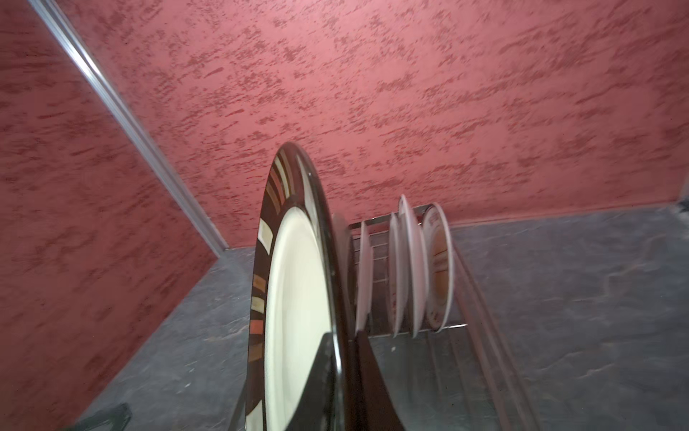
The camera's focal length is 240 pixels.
<question>What is the true 3D distance from pixel (487,179) to pixel (549,109)?</question>
<answer>About 14.8 cm.</answer>
<question>Please report the distance between the lens and pixel (281,160).</question>
<answer>About 15.0 cm.</answer>
<question>Work out how far pixel (549,109) is from the camera's viewpoint.</question>
<answer>About 42.0 cm.</answer>
<question>Depth estimate for pixel (487,179), please.</question>
<answer>About 51.3 cm.</answer>
<question>what is distance of pixel (274,309) to the camera</question>
<answer>About 19.5 cm.</answer>
<question>Estimate how far from the lens pixel (510,328) is.</question>
<answer>About 35.8 cm.</answer>
<question>Given 48 cm, is pixel (119,140) nearer the camera than that?</question>
<answer>Nope.</answer>
